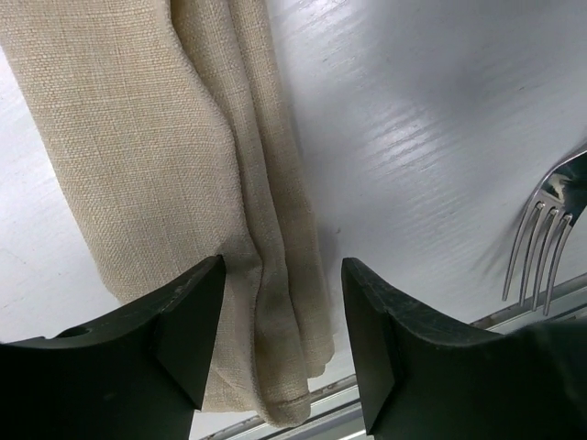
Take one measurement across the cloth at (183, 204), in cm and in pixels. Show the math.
True size ≈ 9.1 cm
Endpoints: (81, 228), (302, 177)
Size in pixels = √((302 − 81)² + (228 − 177)²) = 227 px
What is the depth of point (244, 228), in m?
0.14
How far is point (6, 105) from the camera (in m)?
0.14
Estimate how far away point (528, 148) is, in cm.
14.5
